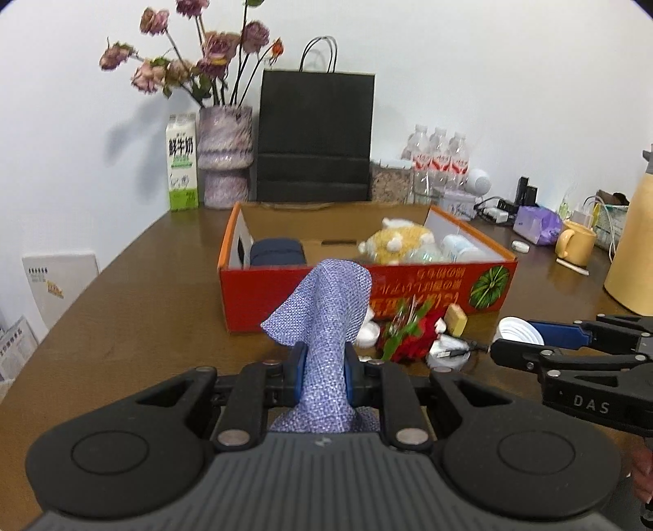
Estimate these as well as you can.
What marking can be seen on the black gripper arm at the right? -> White lettering that reads "ARX"
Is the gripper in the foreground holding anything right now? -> Yes, it is pinching a bluish-purple and white cloth between its jaws.
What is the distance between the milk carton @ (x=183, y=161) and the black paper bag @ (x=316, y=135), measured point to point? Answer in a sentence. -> The black paper bag @ (x=316, y=135) lies at a distance from the milk carton @ (x=183, y=161) of about 32.2 centimeters.
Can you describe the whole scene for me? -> A brown table stands against a pale wall, with an open box of assorted items in the middle. Behind it are a vase of flowers, a carton, a dark paper bag and some clear bottles, while a mug and a large yellow jug sit to the right. Black gripper hardware reaches in from the bottom and the right edge.
